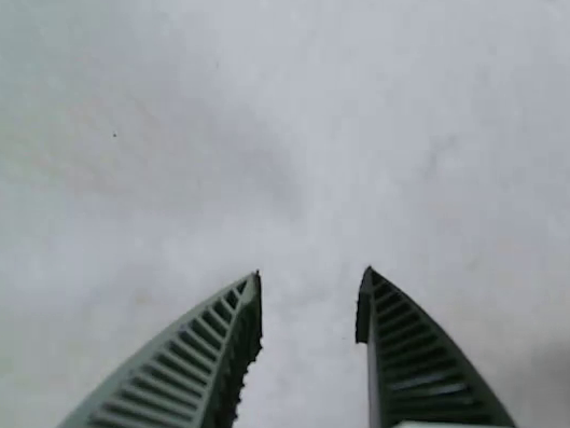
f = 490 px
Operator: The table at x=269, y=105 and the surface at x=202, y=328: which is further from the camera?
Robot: table at x=269, y=105
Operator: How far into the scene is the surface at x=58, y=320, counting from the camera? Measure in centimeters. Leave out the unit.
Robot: 14.6
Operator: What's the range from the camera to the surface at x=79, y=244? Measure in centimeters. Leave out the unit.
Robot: 14.2
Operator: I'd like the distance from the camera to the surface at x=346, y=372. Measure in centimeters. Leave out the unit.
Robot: 15.4
